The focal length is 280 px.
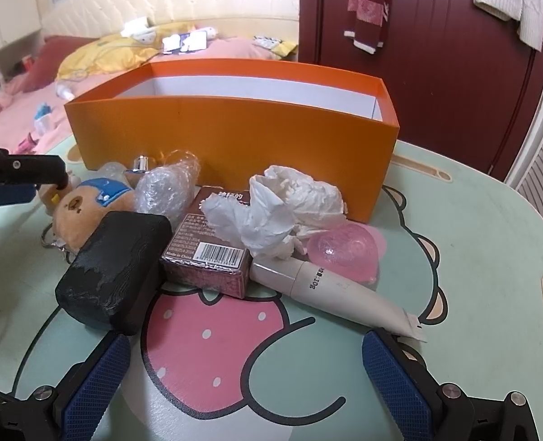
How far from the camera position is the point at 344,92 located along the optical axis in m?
0.23

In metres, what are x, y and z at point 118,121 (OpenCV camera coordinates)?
(-0.104, -0.072, 0.164)

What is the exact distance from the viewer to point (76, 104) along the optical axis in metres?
0.16

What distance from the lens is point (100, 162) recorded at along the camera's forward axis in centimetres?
19.7

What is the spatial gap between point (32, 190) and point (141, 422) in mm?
201

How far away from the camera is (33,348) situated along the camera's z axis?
9.2 centimetres

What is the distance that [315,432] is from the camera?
8.3 cm

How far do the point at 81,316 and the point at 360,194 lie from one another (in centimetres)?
15.7

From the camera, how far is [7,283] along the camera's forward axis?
0.12 meters

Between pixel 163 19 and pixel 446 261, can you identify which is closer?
pixel 446 261

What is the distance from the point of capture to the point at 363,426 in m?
0.08

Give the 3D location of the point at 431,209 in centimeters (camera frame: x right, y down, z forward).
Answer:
(12.4, -1.1, 19.0)

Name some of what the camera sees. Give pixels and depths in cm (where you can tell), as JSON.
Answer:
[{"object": "open orange box", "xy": [237, 134], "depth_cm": 15.4}, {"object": "plush bear", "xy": [88, 212], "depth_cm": 12.8}, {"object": "white tube", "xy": [331, 289], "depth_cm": 11.4}, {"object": "maroon carton", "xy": [210, 252], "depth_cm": 12.1}, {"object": "pink clear dome", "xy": [344, 248]}, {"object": "black block", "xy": [115, 270], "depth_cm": 10.1}]

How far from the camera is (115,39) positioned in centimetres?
75.6

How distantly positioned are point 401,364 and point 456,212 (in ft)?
0.55

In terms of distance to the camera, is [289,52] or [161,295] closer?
[161,295]

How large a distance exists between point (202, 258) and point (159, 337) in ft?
0.14

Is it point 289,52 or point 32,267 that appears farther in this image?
point 289,52
